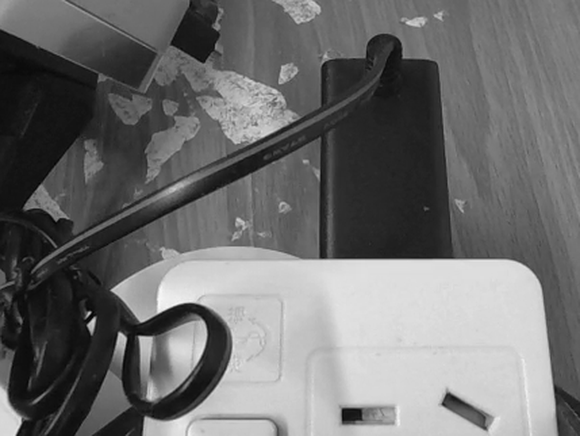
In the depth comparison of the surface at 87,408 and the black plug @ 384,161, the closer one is the surface at 87,408.
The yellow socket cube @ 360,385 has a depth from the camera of 0.074 metres.
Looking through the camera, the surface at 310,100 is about 0.206 metres away.
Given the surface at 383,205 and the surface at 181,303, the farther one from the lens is the surface at 383,205.
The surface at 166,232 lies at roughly 0.189 metres from the camera.
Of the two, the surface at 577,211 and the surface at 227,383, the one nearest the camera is the surface at 227,383.
